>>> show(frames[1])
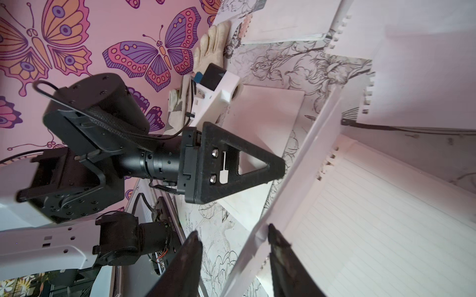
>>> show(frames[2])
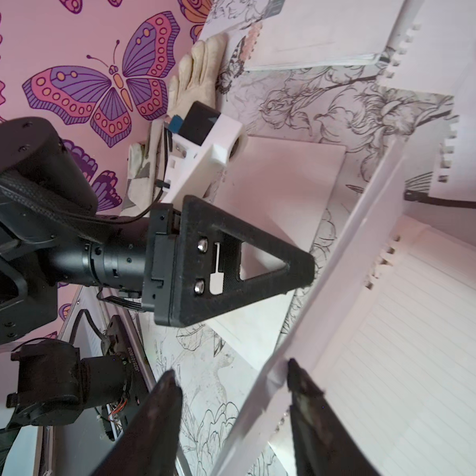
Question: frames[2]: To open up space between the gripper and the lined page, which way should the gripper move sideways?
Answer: left

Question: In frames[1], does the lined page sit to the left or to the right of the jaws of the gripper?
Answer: right

